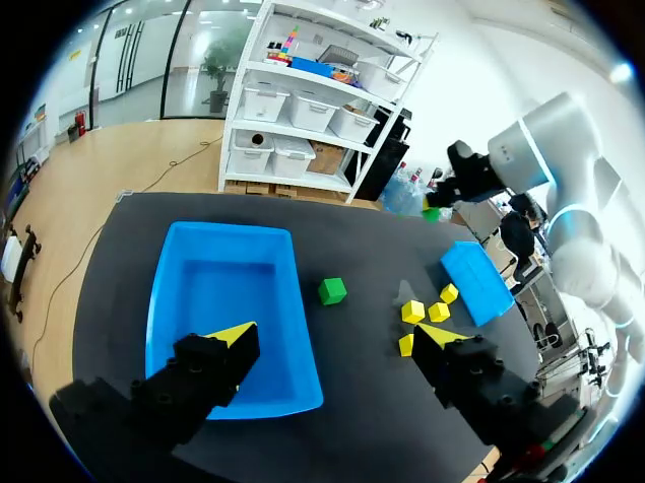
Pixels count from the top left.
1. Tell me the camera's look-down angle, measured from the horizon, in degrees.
About 43 deg.
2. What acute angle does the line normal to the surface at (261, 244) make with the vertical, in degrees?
About 86 deg.
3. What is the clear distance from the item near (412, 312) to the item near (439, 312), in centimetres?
About 4.3 cm.
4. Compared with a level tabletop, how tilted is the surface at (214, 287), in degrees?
About 1 deg.
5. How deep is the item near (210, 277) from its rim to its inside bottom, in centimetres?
About 7.0 cm.
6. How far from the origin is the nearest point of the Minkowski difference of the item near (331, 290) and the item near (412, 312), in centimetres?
About 11.6 cm.
